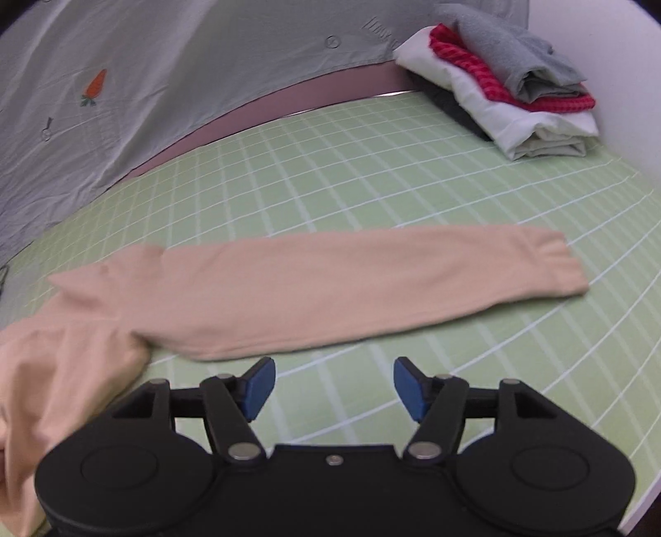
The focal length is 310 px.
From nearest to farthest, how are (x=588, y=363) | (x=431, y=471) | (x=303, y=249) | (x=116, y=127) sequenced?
(x=431, y=471) < (x=588, y=363) < (x=303, y=249) < (x=116, y=127)

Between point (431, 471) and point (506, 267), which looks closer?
point (431, 471)

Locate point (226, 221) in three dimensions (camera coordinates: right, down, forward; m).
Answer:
(-0.118, -0.069, 0.307)

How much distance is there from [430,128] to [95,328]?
1.596ft

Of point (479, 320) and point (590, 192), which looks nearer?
point (479, 320)

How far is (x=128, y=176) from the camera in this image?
0.433 meters

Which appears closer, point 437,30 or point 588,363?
point 588,363

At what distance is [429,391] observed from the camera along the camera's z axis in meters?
0.091

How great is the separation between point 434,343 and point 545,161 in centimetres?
32.9

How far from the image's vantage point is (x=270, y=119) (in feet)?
1.571

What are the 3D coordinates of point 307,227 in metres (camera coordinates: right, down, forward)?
(-0.027, -0.055, 0.283)

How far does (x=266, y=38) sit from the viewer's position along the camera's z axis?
0.385 metres

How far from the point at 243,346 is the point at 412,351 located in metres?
0.116

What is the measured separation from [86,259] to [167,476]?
16.44 inches

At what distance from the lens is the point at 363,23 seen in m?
0.411

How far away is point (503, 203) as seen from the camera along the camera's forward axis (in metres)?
0.277

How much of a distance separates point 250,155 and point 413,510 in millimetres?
444

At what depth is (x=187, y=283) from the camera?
0.256m

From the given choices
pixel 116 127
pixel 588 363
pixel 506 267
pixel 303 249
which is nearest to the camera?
pixel 588 363

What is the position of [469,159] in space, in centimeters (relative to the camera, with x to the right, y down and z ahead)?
(16.5, -15.8, 33.5)

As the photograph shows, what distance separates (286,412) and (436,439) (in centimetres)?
14.0

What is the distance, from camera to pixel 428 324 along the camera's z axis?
20.4 cm

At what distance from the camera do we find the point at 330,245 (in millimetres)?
264
